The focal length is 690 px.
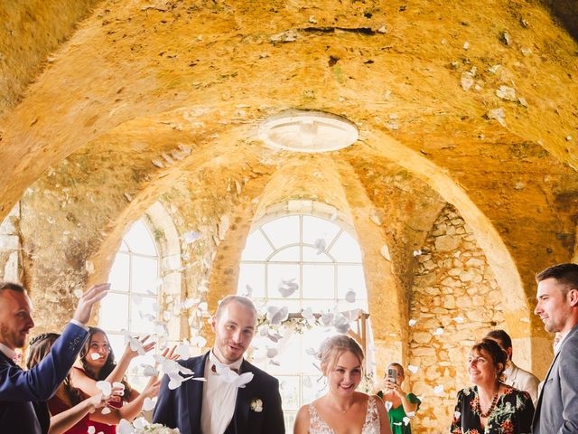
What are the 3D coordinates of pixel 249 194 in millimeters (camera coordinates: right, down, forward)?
(-511, -288, 8930)

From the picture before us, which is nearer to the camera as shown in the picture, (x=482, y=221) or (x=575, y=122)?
(x=575, y=122)

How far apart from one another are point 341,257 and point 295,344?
5.31 feet

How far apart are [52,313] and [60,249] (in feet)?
2.22

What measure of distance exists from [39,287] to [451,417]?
5.40m

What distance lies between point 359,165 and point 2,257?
4.20 meters

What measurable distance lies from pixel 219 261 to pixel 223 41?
486cm

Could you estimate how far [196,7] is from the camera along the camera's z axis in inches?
162

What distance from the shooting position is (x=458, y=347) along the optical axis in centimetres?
905

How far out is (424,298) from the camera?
937 cm

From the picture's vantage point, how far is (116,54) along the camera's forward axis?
418cm

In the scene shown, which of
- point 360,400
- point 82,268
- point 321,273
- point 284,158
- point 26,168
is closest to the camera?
point 360,400

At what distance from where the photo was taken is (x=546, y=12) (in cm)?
376

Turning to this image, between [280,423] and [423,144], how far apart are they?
454 cm

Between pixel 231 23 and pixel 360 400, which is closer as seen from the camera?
pixel 360 400

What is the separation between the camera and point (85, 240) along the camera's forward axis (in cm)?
727

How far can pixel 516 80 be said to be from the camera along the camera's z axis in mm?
4461

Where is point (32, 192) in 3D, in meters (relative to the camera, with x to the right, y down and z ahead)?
(-2.64, -0.26, 7.09)

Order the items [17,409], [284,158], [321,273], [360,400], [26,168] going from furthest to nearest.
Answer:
[321,273] > [284,158] > [26,168] > [360,400] > [17,409]

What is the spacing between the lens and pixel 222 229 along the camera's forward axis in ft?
29.8

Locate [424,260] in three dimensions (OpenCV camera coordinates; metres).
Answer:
(1.86, 0.60, 9.46)

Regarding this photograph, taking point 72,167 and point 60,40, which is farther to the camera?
point 72,167

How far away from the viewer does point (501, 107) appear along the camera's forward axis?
4.84 meters
